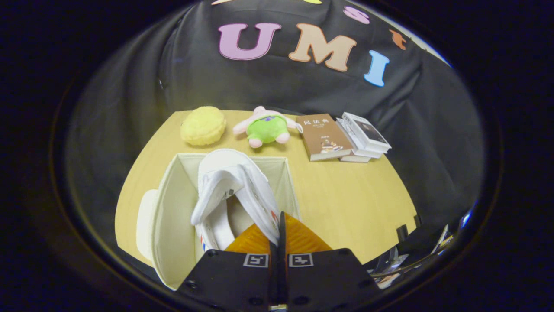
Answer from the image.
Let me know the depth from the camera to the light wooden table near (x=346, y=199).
About 40.8 centimetres.
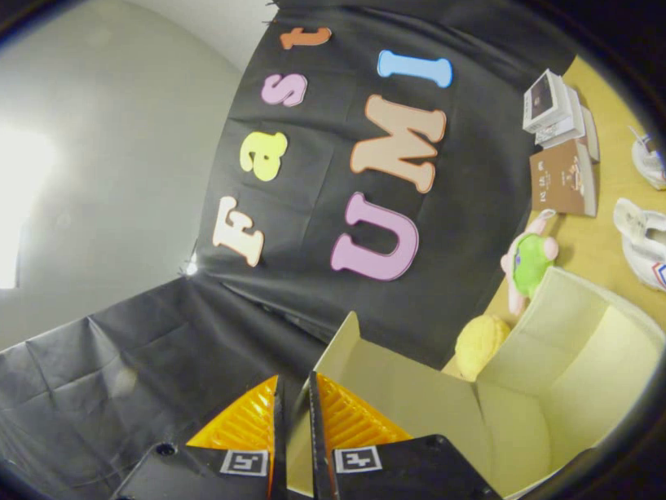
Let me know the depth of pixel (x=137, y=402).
About 52.0 centimetres.
